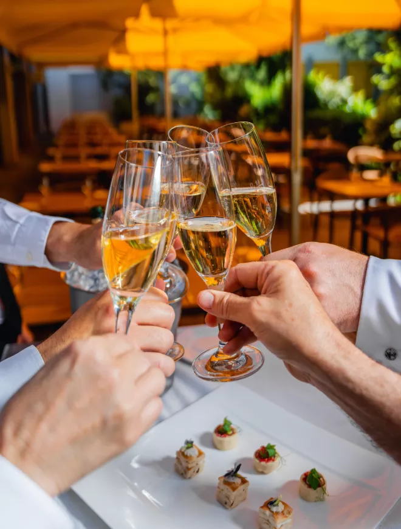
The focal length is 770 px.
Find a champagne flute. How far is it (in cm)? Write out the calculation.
Position in the image: (209, 247)
Edge pixels: (197, 149), (229, 380)
Span in pixels = √((229 - 197)² + (380 - 149)²) = 233 px
Real span ≈ 21.0 cm
Depth = focal length · real span / span in pixels = 770 · 21.0 / 233 = 69.4 cm
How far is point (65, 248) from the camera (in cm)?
86.7
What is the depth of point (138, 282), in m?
0.625
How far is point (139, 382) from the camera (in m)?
0.597
